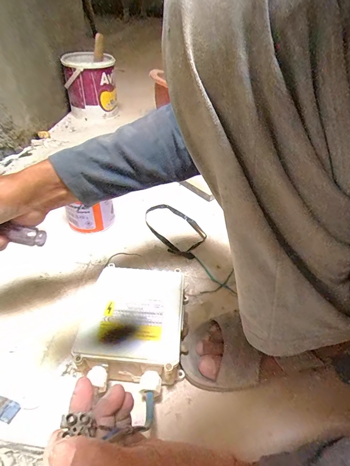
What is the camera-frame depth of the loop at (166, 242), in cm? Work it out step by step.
Edge pixels: (145, 212), (199, 246)
Actual span across the view ≈ 13.7 cm
Span in pixels = √((199 - 145)² + (246 - 212)²) = 64 px
Focal length ≈ 290 px
Depth = focal length × actual span / span in pixels = 290 × 13.7 / 64 = 62.1 cm
